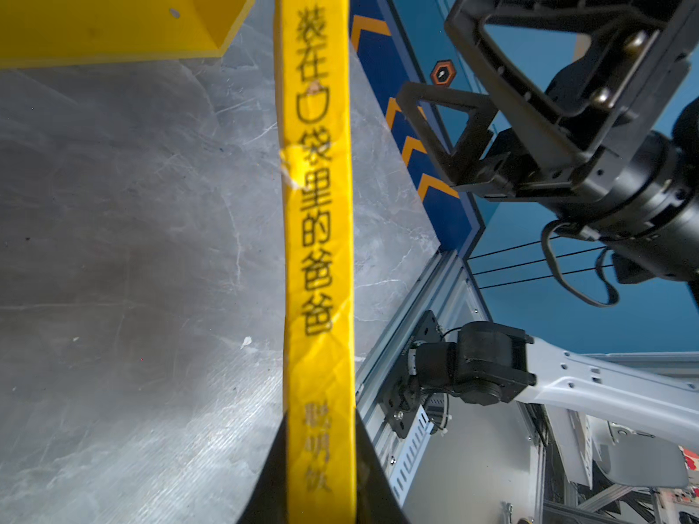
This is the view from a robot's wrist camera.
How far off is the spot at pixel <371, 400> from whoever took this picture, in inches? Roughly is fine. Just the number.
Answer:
15
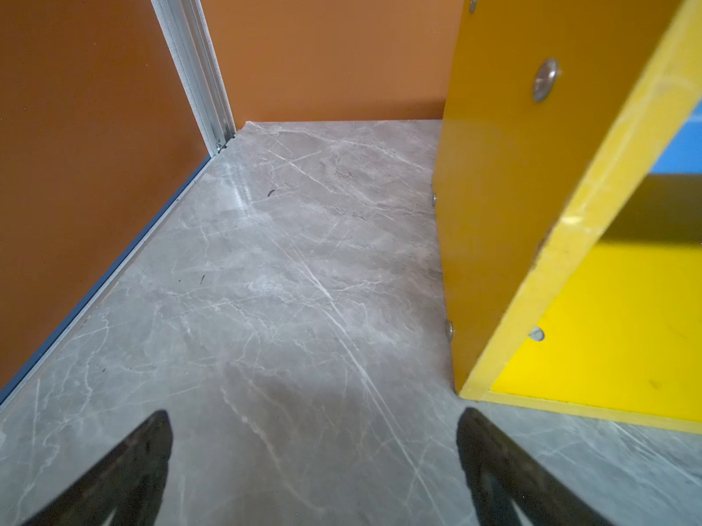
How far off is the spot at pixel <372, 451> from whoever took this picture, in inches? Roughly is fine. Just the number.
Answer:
6
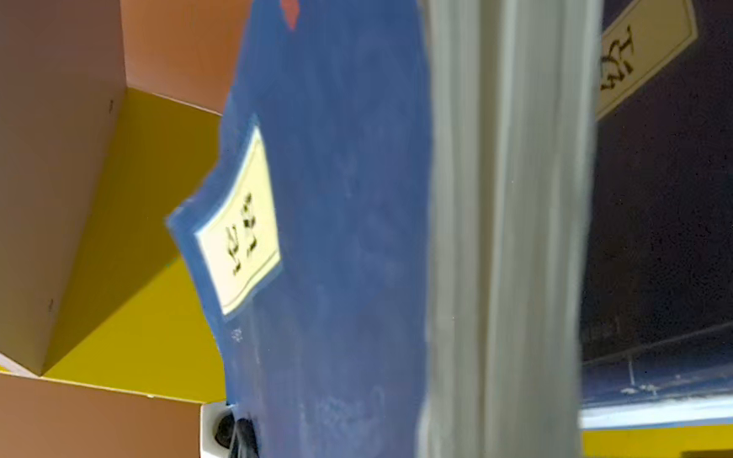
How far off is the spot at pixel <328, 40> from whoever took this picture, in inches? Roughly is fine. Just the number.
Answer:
3
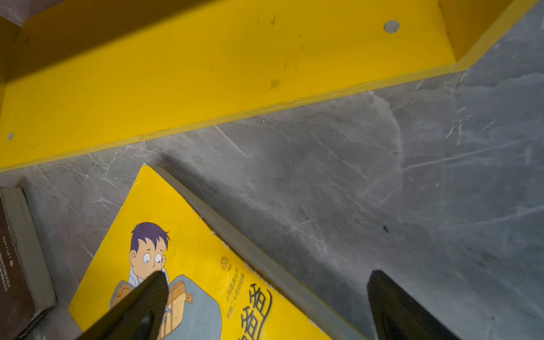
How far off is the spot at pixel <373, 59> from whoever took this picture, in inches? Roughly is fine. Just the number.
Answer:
6
